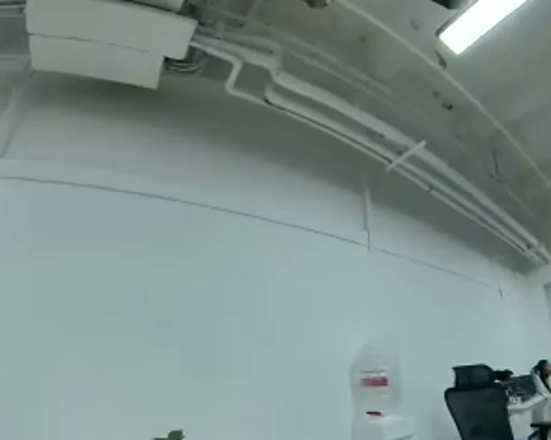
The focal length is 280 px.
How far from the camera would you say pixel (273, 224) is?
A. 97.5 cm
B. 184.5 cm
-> B.
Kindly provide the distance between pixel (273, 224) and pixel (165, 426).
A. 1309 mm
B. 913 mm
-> A.
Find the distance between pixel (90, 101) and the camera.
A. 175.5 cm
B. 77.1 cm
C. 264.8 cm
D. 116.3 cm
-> A.
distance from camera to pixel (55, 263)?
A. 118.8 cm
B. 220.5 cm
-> A.
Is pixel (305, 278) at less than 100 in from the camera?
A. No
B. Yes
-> B.
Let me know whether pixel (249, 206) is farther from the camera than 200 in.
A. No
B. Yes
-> A.
